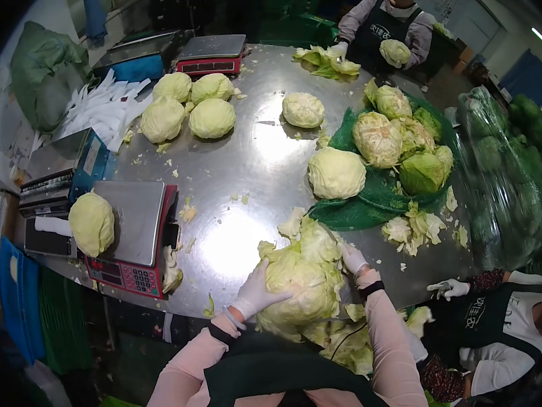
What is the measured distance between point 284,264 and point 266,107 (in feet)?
1.90

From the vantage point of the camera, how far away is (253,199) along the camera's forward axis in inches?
24.08

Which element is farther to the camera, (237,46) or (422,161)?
(237,46)

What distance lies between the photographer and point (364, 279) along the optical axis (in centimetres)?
43.9

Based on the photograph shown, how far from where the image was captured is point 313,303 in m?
0.43

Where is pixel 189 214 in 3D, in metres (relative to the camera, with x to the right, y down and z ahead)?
(-0.238, 0.032, 0.575)

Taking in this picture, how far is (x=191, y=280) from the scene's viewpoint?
0.52m

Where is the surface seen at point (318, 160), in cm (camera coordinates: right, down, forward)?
(13.7, -12.7, 58.9)

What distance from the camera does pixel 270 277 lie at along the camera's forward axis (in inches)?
18.19

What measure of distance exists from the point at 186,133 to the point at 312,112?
18.03 inches

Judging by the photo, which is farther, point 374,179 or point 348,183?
point 374,179

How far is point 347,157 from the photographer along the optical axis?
584 mm

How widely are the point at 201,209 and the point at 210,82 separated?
1.493 ft

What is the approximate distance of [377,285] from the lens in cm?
42.2

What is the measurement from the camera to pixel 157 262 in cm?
44.6

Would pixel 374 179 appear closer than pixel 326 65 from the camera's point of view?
Yes

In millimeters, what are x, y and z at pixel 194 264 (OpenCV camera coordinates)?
(-213, 170, 536)

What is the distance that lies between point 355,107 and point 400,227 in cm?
54.6

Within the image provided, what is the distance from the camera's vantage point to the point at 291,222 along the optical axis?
0.59 m

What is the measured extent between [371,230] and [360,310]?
10.34 inches

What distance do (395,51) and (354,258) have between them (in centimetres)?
99.3

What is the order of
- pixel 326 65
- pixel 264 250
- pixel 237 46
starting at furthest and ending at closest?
pixel 326 65 > pixel 237 46 > pixel 264 250

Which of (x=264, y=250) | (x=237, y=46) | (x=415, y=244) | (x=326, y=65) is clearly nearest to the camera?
(x=264, y=250)
